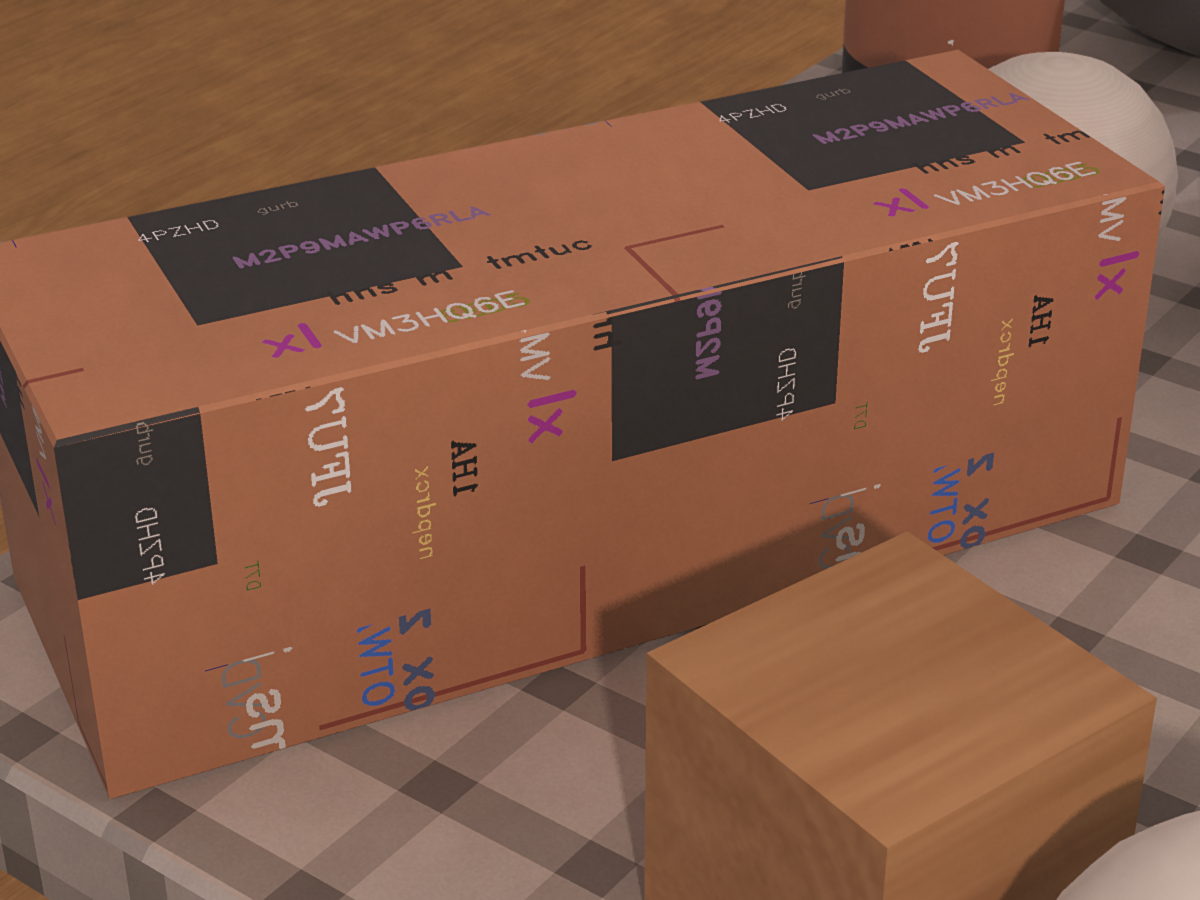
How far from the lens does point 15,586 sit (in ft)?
1.439

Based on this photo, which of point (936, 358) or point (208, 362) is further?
point (936, 358)

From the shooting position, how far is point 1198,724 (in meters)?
0.403

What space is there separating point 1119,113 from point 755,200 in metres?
0.121

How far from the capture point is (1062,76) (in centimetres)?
50.0

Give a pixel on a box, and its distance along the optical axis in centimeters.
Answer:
(551, 397), 38.4 centimeters

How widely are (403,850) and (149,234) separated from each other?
4.63 inches

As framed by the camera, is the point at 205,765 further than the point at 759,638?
Yes

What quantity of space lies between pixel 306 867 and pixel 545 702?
0.186 feet

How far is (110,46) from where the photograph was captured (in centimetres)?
284.5

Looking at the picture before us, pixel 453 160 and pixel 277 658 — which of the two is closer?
pixel 277 658

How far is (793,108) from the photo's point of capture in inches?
17.67

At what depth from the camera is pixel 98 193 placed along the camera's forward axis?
8.209ft

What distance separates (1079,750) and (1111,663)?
101 millimetres

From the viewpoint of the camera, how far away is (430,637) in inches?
15.70

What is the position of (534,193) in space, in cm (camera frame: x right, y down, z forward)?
(-1.2, -4.7, 41.8)

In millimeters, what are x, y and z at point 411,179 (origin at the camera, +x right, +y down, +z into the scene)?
(-35, -50, 423)

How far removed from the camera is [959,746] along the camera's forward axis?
0.318m
